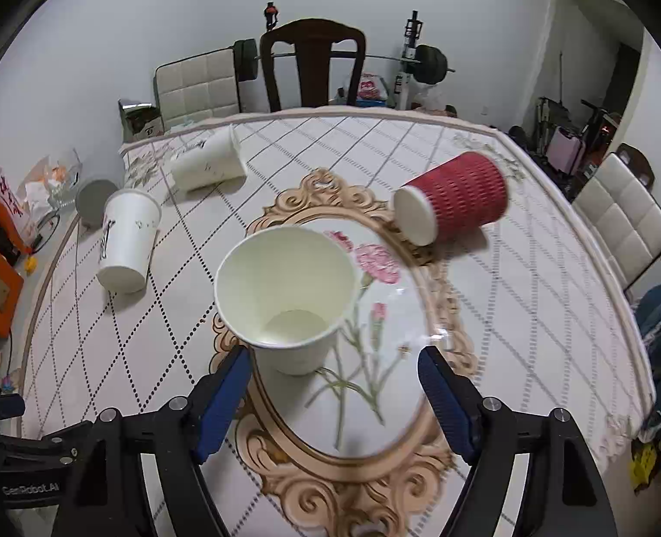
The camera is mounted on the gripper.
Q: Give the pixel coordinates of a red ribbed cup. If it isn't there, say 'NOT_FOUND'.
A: (457, 197)
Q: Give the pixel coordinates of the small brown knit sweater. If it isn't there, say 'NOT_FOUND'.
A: NOT_FOUND
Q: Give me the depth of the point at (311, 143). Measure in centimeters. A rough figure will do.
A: 39
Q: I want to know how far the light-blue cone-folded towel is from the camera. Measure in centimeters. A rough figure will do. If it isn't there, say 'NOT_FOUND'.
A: NOT_FOUND
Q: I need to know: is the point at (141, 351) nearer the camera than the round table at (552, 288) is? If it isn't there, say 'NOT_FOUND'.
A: yes
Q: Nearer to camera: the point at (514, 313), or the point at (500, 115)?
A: point at (514, 313)
